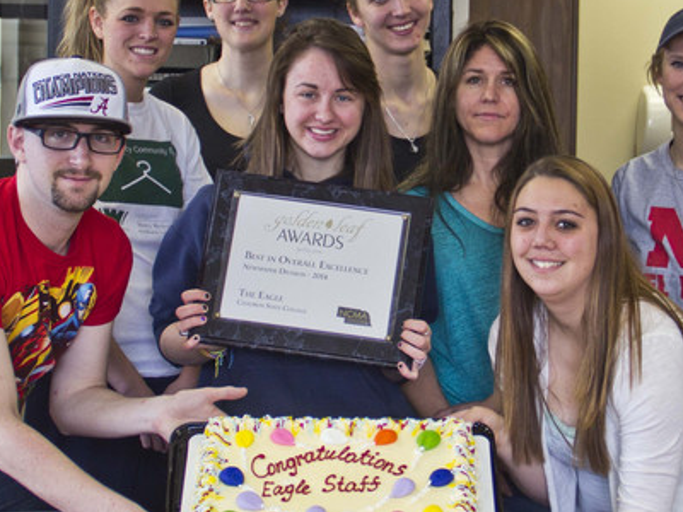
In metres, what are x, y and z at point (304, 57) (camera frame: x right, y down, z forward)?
(-0.07, -0.39, 2.29)

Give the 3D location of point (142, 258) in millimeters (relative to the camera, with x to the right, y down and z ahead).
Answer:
(-455, 6, 2713)

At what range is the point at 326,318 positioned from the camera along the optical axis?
220 cm

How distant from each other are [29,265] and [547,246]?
0.90 meters

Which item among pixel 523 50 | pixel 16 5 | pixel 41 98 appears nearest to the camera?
pixel 41 98

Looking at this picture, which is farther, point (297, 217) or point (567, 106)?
point (567, 106)

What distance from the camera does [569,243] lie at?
6.81 ft

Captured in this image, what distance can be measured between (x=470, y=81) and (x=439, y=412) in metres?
0.71

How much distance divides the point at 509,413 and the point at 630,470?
0.84 feet

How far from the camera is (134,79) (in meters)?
2.86

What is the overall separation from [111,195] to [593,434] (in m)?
1.27

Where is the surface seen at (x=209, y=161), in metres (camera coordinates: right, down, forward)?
(-0.32, -0.23, 2.85)

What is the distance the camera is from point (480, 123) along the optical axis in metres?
2.46

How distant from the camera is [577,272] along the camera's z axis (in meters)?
2.08

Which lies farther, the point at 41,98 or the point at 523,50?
the point at 523,50

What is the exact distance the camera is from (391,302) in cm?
221

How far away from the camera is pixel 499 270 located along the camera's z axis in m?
2.42

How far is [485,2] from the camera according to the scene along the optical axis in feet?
16.4

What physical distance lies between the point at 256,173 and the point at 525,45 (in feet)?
2.13

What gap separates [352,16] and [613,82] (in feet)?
13.8

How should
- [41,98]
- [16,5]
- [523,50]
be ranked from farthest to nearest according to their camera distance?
[16,5]
[523,50]
[41,98]

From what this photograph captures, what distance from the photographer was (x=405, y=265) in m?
2.21
